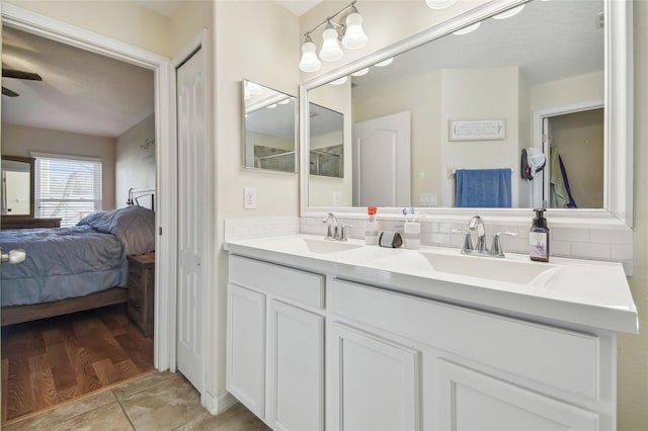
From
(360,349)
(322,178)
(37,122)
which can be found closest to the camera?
(360,349)

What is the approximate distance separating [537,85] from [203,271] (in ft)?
5.61

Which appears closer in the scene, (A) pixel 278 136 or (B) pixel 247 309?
(B) pixel 247 309

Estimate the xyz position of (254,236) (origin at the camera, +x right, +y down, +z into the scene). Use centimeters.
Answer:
(-39, 12, 165)

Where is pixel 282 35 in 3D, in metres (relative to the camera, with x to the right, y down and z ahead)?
(-0.25, -1.10, 1.80)

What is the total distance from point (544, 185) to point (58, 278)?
11.5 feet

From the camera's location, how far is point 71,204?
525 centimetres

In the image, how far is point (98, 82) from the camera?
10.0ft

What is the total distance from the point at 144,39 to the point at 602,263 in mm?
2443

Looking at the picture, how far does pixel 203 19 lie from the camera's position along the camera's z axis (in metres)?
1.57

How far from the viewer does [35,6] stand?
55.8 inches

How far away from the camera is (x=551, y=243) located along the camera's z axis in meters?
1.02

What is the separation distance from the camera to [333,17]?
160 cm

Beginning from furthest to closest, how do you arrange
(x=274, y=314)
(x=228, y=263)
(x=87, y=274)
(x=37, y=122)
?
(x=37, y=122), (x=87, y=274), (x=228, y=263), (x=274, y=314)

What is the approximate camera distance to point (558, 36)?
1.04 meters

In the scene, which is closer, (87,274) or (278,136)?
(278,136)

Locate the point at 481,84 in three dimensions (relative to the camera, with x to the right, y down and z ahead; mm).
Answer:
(655, -545, 1226)

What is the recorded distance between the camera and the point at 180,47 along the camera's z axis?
1.77m

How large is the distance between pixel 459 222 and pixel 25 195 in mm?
6429

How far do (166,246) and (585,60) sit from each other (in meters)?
2.20

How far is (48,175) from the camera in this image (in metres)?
5.03

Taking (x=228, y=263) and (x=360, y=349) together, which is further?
(x=228, y=263)

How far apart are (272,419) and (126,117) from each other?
471 centimetres
